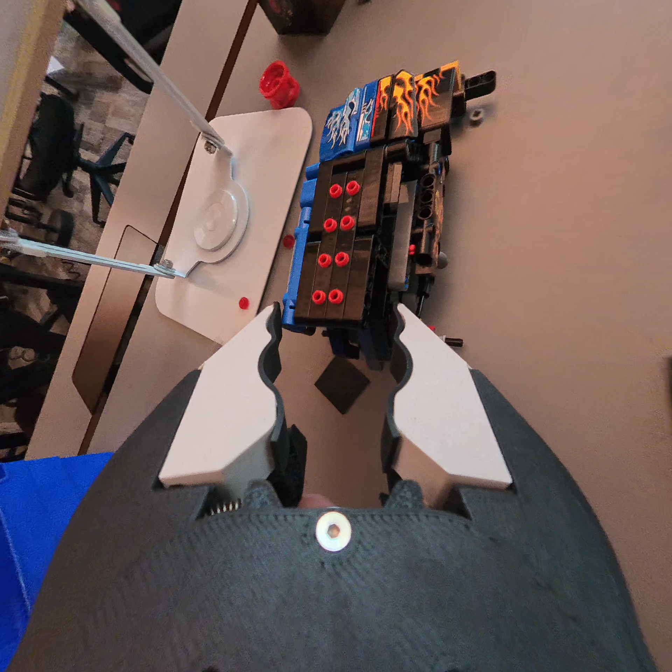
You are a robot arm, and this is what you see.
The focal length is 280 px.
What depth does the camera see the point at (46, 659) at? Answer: 40 millimetres
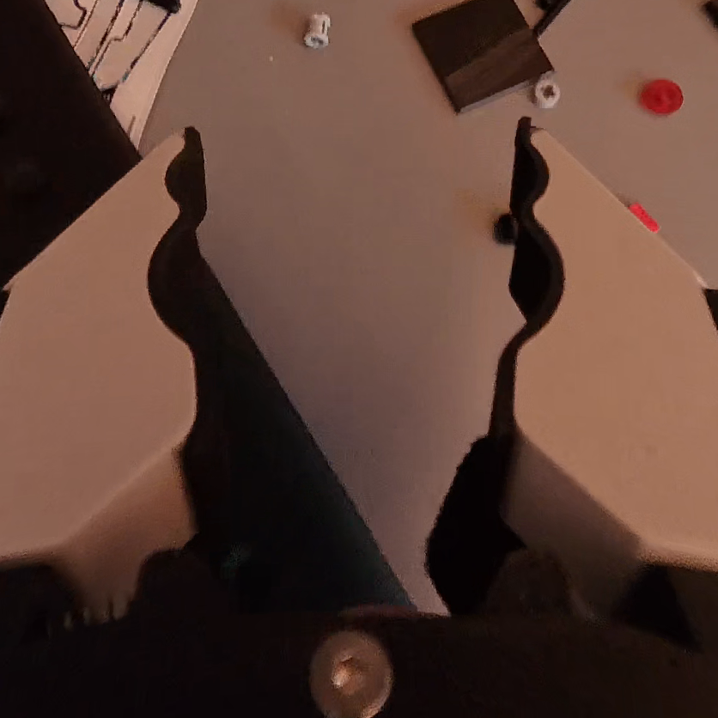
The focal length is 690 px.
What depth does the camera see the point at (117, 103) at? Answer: 188 millimetres
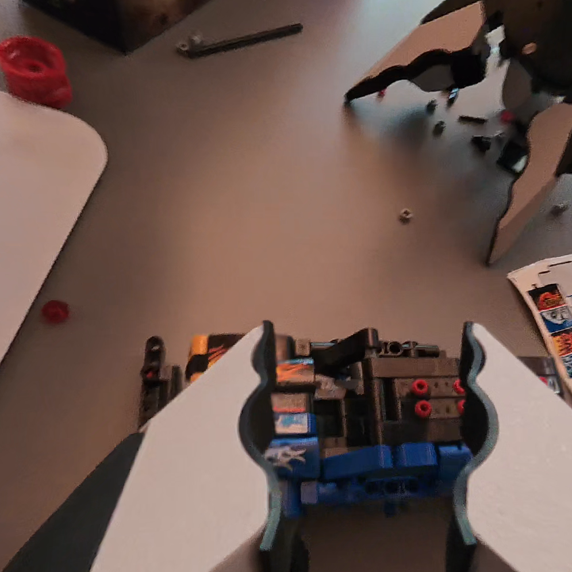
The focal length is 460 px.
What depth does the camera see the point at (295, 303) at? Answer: 268 millimetres
